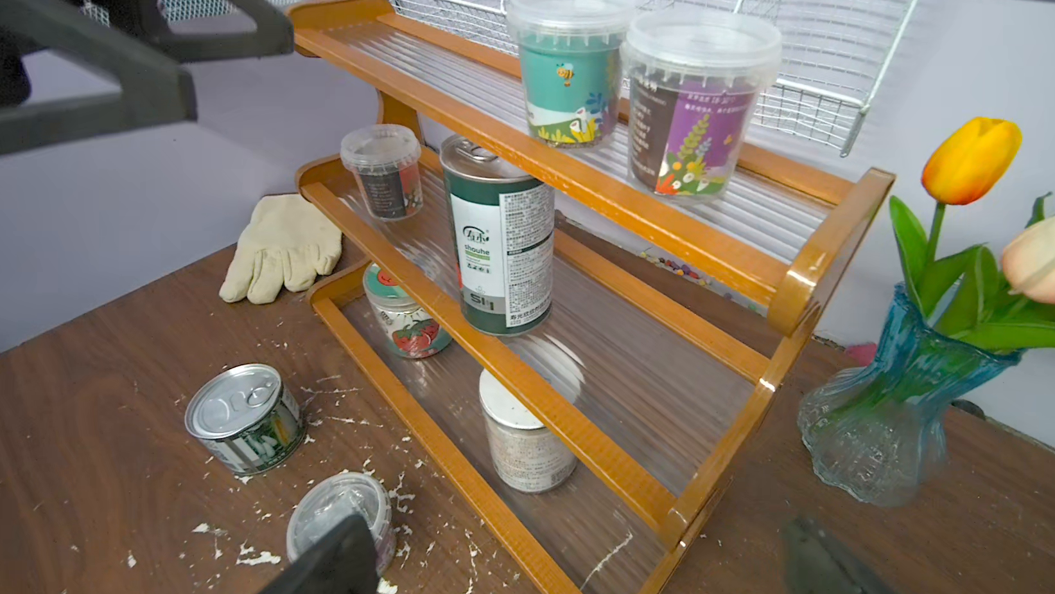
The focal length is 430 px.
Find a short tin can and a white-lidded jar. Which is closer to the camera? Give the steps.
Short tin can: pixel (244, 416), depth ~ 38.3 cm
White-lidded jar: pixel (702, 57), depth ~ 17.0 cm
Compare the depths: 17.0 < 38.3
Answer: white-lidded jar
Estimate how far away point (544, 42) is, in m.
0.208
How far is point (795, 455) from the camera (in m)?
0.437
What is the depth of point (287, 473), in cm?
41.1
